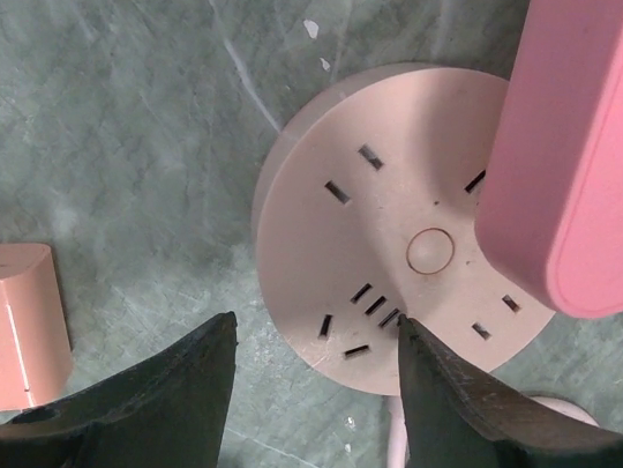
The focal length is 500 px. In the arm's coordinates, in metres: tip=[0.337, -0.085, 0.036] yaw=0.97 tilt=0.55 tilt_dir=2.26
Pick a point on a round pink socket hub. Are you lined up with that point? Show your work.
Round pink socket hub: pixel (369, 257)
Going straight down, the gripper lands at: (316, 323)
Error right in the image: about 0.015 m
Error up in the image: about 0.021 m
Image right, in the arm's axes = (cos(yaw), sin(yaw)) = (cos(0.97), sin(0.97)) = (0.565, 0.825)
Image up, in the arm's axes = (-sin(yaw), cos(yaw)) = (-0.825, 0.565)
Move = error right * image right + error up * image up = 0.015 * (0.565, 0.825) + 0.021 * (-0.825, 0.565) = (-0.009, 0.024) m
New position = tip + move = (0.337, -0.085) + (-0.009, 0.024) = (0.328, -0.061) m
Length of the move = sqrt((-0.009)^2 + 0.024^2) = 0.026 m
Lined up (within 0.02 m)? 0.026 >= 0.02, so no
